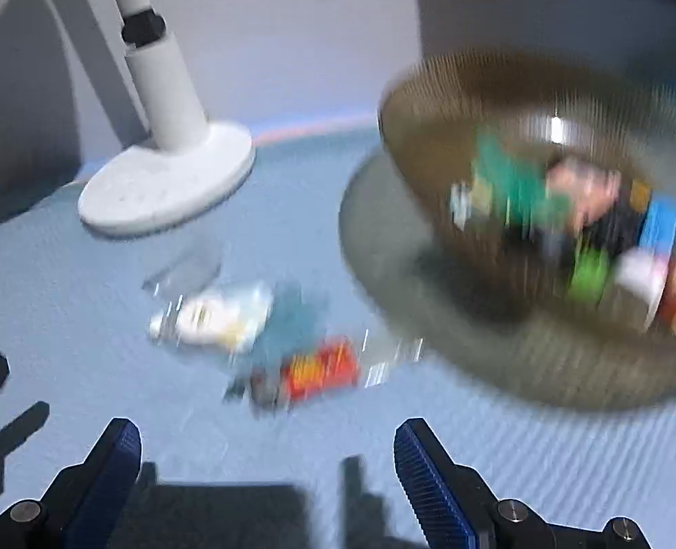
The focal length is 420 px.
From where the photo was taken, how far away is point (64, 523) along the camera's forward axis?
0.06 meters

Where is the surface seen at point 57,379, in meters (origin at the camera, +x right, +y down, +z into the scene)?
(-0.159, 0.059, 0.199)

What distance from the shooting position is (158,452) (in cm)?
16.6

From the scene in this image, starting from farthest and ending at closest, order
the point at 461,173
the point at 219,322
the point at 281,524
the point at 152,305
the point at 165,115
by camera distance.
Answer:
the point at 165,115, the point at 461,173, the point at 152,305, the point at 219,322, the point at 281,524

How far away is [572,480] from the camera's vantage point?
14.0 centimetres

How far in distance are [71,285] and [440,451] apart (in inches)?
10.51

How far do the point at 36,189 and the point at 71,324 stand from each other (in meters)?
0.27

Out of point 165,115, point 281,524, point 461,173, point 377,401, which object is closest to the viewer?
point 281,524

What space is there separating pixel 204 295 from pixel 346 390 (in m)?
0.10

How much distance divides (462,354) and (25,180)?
528 millimetres

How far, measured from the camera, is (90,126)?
0.39m

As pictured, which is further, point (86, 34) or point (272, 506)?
point (86, 34)

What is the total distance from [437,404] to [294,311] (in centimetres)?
8.7

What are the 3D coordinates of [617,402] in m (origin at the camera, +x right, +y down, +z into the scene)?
(0.134, 0.054, 0.160)

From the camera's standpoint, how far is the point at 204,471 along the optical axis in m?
0.16

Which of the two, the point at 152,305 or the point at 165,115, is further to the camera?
the point at 165,115

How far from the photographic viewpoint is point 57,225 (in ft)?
1.03

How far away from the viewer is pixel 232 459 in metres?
0.16

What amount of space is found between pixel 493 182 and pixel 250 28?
0.28 m

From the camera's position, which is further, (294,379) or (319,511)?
(294,379)

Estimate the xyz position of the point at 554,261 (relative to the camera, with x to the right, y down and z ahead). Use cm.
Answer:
(9.0, -0.7, 15.9)

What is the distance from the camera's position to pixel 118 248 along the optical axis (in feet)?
0.90

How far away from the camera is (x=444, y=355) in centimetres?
19.1
